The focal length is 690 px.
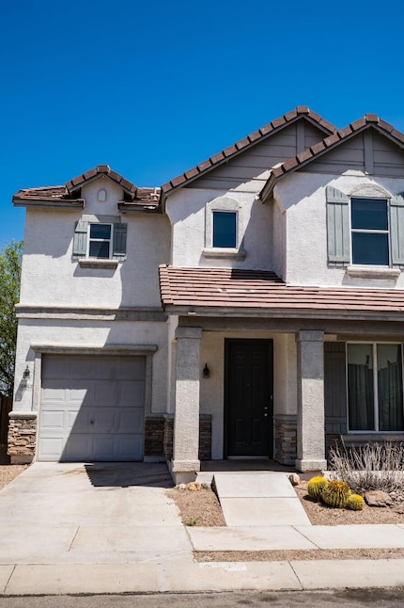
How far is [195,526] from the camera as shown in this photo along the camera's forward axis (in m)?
10.3

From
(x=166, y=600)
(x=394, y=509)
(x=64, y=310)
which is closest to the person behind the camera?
(x=166, y=600)

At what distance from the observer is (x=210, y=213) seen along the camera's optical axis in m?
16.0

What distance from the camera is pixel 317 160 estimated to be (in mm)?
14980

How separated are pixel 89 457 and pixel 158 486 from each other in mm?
4123

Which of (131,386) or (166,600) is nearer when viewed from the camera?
(166,600)

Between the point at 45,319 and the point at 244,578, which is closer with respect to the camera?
the point at 244,578

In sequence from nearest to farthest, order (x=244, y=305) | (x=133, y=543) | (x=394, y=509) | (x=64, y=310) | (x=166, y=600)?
(x=166, y=600), (x=133, y=543), (x=394, y=509), (x=244, y=305), (x=64, y=310)

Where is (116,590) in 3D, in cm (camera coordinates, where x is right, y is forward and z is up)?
(-88, 733, -297)

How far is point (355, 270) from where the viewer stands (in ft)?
48.3

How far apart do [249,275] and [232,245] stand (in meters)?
1.07

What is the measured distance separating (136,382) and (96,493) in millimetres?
4759

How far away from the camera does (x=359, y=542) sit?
30.6ft

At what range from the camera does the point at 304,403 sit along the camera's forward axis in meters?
13.4

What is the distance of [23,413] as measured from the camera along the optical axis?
54.7ft

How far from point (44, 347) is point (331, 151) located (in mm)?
8202

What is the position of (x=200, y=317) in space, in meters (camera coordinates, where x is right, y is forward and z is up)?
(-0.02, 13.41, -0.26)

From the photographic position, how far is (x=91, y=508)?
11.4 metres

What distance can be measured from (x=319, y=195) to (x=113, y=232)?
556 centimetres

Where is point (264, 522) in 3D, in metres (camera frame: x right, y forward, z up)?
(0.95, 10.53, -3.31)

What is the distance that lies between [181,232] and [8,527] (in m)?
7.88

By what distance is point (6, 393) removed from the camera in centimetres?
2861

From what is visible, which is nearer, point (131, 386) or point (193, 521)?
point (193, 521)
